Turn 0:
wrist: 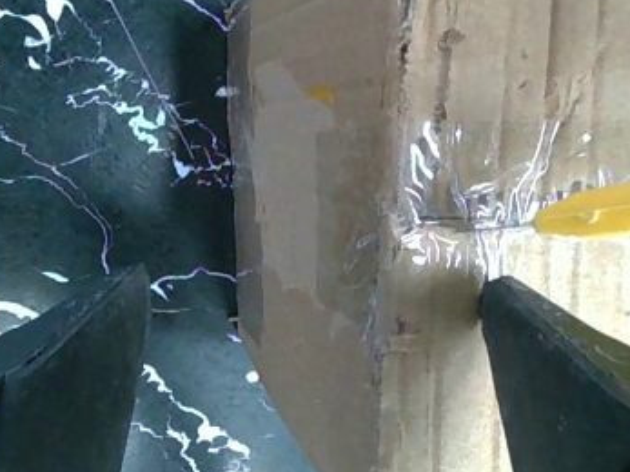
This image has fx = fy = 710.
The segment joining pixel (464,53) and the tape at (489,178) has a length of 26 mm.
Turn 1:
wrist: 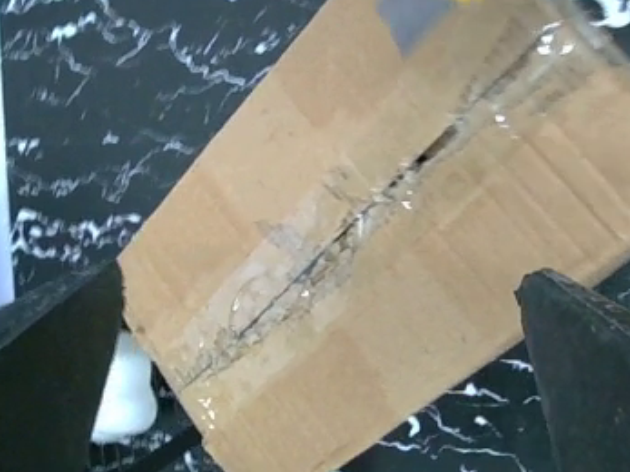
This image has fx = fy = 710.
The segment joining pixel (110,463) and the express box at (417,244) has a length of 466 mm.
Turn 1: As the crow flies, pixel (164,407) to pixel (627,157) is 461 mm.
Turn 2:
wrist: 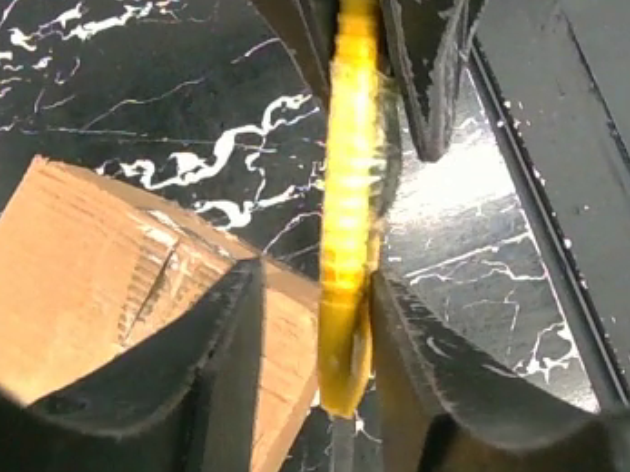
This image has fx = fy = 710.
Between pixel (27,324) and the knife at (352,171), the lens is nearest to the knife at (352,171).
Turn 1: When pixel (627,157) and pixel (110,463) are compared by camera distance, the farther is pixel (110,463).
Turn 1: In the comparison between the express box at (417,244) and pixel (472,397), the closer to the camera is the express box at (417,244).
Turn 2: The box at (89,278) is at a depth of 298 mm.
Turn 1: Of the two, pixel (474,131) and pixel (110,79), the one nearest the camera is pixel (474,131).
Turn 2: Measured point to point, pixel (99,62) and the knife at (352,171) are 403 mm apart.
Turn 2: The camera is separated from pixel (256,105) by 480 mm.
